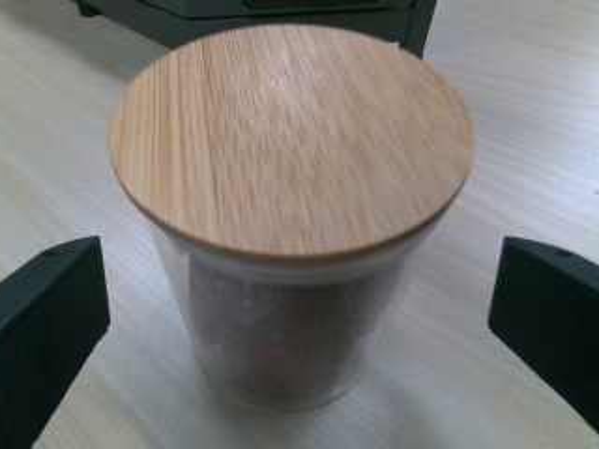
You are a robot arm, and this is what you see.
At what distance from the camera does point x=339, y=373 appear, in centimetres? 11.8 centimetres
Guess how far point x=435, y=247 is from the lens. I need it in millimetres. 175 millimetres
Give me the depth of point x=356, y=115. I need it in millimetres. 93 millimetres
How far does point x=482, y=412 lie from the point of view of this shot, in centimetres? 13.4 centimetres
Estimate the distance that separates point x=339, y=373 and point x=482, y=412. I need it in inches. 2.0 inches
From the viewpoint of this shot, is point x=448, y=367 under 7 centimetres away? no
